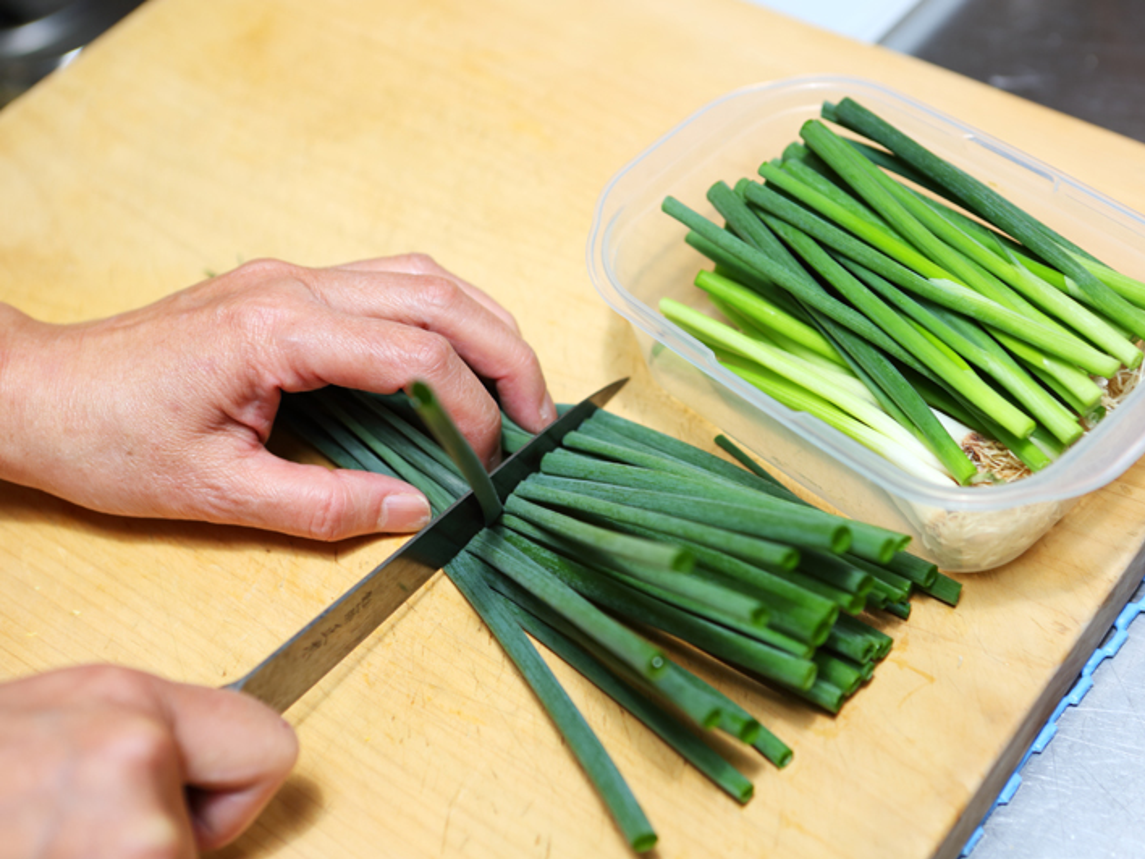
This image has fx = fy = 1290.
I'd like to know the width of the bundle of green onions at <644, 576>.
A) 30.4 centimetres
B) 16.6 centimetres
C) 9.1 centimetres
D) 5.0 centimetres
C

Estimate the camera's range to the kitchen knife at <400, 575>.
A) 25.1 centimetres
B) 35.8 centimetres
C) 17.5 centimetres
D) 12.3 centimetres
B

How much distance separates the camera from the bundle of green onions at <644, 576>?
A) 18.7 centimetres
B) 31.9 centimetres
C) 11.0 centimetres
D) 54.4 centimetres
B

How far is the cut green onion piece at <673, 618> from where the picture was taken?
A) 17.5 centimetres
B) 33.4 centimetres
B

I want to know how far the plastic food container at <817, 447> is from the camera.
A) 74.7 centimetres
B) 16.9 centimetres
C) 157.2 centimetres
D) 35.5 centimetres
D

